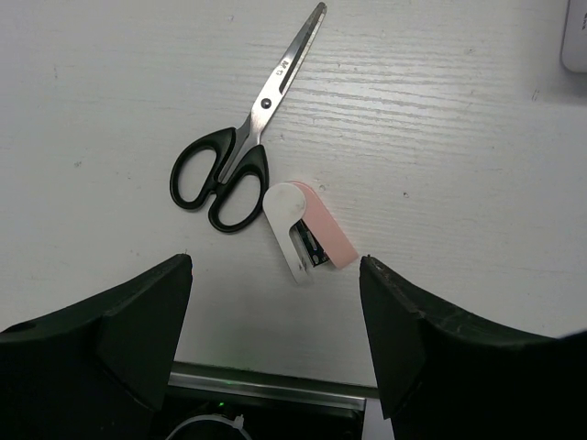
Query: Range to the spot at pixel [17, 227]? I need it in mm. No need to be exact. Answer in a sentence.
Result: Its depth is about 259 millimeters.
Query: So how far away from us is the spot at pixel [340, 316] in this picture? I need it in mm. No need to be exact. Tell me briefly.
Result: About 245 millimeters from the camera.
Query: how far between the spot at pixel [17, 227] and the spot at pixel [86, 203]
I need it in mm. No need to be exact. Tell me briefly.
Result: approx 57 millimeters
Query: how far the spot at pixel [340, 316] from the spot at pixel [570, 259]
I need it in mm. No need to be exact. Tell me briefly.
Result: Best guess: 152 millimeters.
